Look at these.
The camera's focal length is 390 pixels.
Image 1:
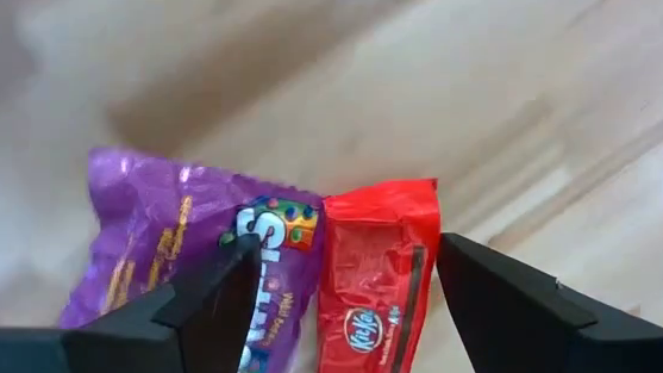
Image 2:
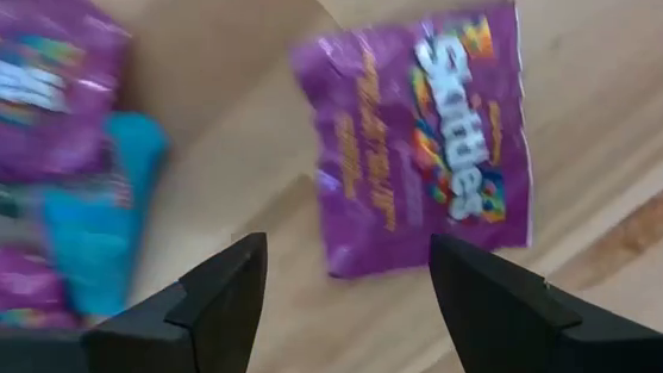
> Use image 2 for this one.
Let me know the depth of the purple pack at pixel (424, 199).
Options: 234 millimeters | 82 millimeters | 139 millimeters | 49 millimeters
139 millimeters
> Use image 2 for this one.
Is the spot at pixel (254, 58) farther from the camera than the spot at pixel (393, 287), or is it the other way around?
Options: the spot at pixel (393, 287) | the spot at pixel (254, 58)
the spot at pixel (393, 287)
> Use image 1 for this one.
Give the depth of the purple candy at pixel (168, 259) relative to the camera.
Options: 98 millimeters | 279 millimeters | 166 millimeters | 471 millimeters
98 millimeters
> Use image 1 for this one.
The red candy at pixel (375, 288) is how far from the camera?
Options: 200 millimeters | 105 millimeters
105 millimeters
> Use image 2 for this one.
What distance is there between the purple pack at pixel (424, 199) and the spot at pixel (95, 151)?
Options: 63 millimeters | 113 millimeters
113 millimeters
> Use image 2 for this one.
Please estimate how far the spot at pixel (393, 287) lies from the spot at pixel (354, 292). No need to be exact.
15 millimeters
